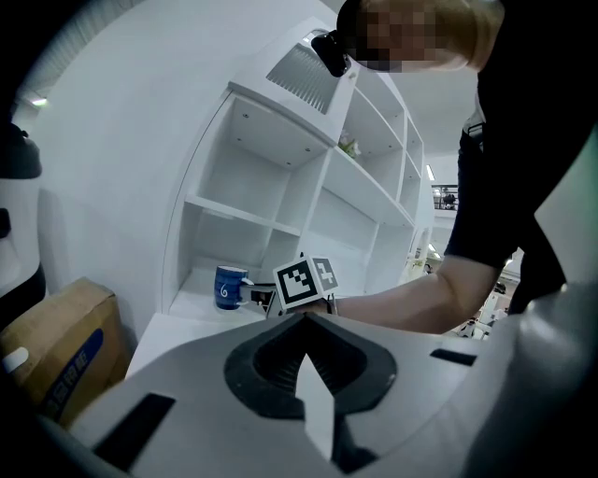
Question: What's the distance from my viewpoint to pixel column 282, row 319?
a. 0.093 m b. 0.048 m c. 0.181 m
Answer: a

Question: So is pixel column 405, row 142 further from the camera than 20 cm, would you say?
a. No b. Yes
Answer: b

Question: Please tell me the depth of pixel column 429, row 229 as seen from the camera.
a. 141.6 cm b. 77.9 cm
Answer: a

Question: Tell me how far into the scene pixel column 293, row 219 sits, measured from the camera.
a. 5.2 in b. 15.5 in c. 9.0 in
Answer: b

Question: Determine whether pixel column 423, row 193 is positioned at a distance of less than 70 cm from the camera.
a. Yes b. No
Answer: b

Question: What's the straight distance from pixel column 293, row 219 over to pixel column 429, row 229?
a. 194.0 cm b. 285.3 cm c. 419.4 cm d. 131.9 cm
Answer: a

